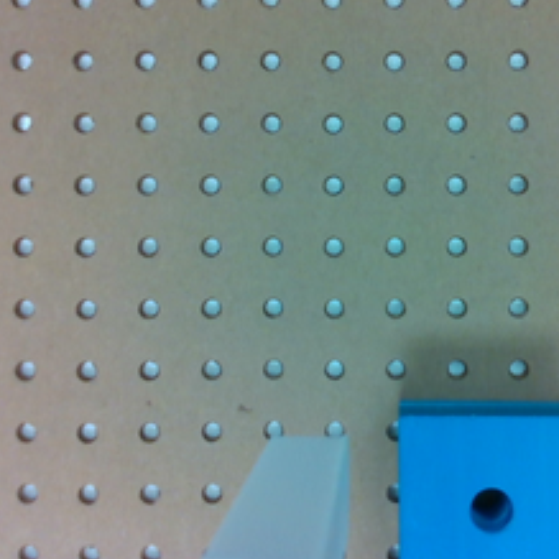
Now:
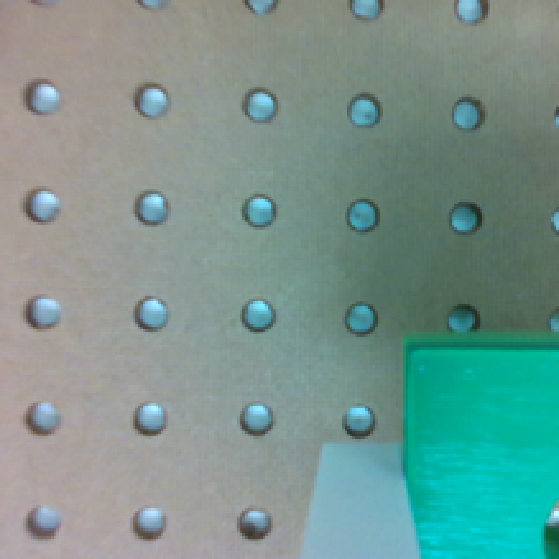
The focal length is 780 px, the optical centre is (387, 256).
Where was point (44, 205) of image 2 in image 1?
out of view
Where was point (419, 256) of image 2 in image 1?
out of view
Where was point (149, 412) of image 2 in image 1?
out of view
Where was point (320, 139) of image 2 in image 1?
out of view
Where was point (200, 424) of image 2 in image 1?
out of view
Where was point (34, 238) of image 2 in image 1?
out of view
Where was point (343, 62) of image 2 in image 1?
out of view
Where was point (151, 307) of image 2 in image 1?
out of view
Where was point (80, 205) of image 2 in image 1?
out of view
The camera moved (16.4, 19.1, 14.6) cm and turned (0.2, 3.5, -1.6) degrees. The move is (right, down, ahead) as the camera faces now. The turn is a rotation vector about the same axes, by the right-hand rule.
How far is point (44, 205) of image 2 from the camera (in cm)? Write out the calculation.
Match in image 1: out of view, so can't triangulate
Depth ~ 18.8 cm
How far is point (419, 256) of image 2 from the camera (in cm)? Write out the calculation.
Match in image 1: out of view, so can't triangulate
Depth ~ 19.3 cm
